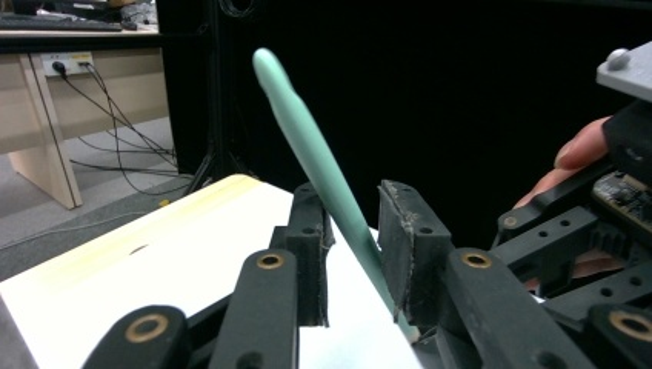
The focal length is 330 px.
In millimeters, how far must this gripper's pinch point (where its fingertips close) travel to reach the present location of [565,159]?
107

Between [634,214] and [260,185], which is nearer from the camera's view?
[634,214]

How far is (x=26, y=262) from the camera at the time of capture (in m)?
1.221

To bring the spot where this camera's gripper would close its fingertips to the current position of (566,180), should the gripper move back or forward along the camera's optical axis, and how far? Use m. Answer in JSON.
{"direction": "forward", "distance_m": 0.038}

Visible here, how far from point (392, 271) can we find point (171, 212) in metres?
0.511

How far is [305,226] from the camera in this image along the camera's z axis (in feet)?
0.276

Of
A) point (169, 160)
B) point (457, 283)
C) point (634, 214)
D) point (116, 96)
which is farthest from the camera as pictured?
point (169, 160)

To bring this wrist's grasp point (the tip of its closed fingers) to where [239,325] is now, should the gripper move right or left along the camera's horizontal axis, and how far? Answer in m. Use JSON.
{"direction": "left", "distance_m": 0.024}

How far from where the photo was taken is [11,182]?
1.661 meters

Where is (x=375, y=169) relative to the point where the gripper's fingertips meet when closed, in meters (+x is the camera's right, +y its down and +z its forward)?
(0.172, -0.061, 1.106)

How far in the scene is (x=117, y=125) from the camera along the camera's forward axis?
1.541m

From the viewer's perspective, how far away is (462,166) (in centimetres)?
105.4

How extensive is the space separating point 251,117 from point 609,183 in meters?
1.359

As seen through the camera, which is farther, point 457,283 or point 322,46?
point 322,46

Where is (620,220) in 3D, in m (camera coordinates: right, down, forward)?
(0.117, 0.014, 0.132)

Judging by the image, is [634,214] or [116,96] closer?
[634,214]

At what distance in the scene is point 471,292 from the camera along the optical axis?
6.2 centimetres

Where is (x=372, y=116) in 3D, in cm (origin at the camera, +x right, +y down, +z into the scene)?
(16.2, -23.7, 115.7)

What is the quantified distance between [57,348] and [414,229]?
1.210 feet

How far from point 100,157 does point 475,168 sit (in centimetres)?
199.1

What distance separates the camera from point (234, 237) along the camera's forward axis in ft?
1.524

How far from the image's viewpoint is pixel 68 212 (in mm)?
1498

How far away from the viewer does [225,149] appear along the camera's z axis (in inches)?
56.34

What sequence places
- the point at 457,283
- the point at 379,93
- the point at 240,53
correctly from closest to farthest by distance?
the point at 457,283
the point at 379,93
the point at 240,53

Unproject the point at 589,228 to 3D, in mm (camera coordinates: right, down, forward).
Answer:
(111, 18, 140)

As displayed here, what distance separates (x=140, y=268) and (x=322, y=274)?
388 millimetres

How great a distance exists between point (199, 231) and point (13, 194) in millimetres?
1713
